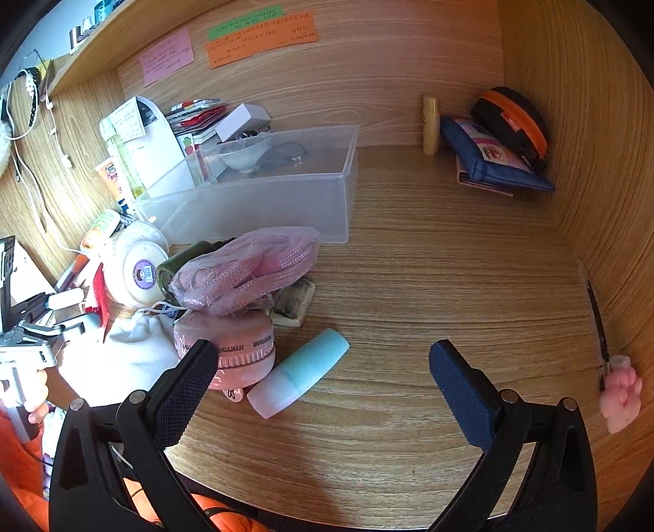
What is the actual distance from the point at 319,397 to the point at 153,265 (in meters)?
0.19

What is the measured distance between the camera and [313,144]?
1.023 ft

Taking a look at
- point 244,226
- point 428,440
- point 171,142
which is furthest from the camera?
point 171,142

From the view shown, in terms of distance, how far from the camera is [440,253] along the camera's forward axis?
0.690ft

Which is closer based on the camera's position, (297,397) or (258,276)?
(297,397)

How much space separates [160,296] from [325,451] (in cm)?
20.2

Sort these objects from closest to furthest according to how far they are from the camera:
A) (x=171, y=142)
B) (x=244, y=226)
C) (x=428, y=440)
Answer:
(x=428, y=440), (x=244, y=226), (x=171, y=142)

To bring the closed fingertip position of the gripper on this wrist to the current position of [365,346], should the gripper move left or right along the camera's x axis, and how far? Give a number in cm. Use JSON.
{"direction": "right", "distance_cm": 2.7}

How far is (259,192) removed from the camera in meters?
0.20

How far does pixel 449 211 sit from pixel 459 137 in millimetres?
120

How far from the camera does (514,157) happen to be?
219 millimetres

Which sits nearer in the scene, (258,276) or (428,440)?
(428,440)

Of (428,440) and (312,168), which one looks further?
(312,168)

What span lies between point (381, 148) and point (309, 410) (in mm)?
422

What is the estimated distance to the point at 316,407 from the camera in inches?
5.39

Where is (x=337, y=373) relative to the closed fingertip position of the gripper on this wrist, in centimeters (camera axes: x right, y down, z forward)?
(0.8, 2.8, 2.3)

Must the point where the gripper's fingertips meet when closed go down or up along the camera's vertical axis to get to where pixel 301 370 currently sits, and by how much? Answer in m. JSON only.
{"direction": "down", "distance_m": 0.022}

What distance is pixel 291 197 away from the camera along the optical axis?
206 millimetres

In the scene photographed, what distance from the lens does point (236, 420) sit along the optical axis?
0.444ft

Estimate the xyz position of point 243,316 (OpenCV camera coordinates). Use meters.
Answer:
(-0.046, 0.025, 0.138)

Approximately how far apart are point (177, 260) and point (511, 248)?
30.5 cm

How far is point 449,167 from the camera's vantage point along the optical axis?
325 millimetres

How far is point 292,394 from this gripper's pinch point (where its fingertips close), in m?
0.04

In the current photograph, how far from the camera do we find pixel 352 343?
16.6 cm

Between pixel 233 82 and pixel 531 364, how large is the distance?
57.0 centimetres

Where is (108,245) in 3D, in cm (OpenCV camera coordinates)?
(-40.4, -5.0, 34.6)

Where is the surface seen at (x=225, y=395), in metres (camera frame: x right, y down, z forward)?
(-0.067, 0.084, 0.149)
